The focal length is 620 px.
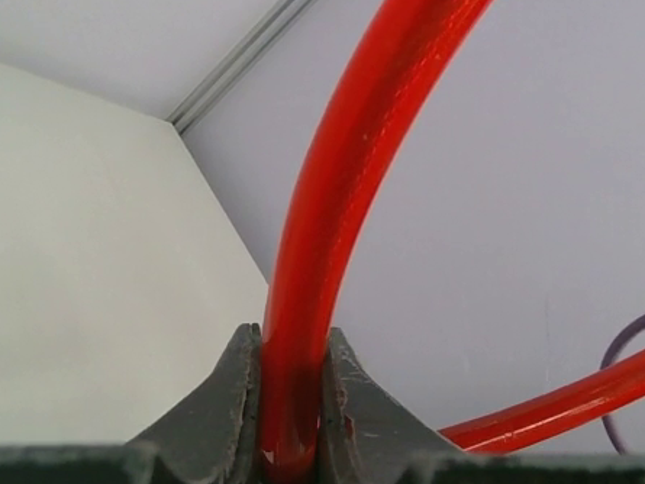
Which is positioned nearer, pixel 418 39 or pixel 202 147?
pixel 418 39

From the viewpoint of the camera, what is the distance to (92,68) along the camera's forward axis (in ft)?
2.767

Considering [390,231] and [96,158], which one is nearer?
[96,158]

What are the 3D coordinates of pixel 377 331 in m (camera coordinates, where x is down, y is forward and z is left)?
(0.127, 0.884, -0.077)

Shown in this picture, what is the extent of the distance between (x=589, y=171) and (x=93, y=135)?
2.054ft

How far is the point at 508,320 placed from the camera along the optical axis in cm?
80.6

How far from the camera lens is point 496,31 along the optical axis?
0.837 metres

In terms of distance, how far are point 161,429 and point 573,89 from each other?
810 mm

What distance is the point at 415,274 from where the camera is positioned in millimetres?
865

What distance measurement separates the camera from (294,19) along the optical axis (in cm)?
97.3

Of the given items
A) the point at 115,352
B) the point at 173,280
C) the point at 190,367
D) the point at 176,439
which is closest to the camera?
the point at 176,439

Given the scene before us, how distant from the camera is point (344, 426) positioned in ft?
0.286

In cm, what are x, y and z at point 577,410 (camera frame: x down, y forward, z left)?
(4.7, 17.1, -7.0)

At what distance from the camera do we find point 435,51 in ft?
0.279

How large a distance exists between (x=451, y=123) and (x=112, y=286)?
49.3 cm

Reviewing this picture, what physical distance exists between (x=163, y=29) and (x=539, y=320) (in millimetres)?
636

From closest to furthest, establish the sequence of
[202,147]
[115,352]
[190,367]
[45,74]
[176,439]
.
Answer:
1. [176,439]
2. [115,352]
3. [190,367]
4. [45,74]
5. [202,147]

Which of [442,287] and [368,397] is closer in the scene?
[368,397]

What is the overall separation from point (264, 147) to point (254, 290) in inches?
9.69

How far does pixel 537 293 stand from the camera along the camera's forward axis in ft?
2.602

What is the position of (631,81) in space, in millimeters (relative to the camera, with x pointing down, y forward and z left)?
(-191, 762, -369)

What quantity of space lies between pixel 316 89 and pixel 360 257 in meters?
0.265

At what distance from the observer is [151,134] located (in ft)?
3.059
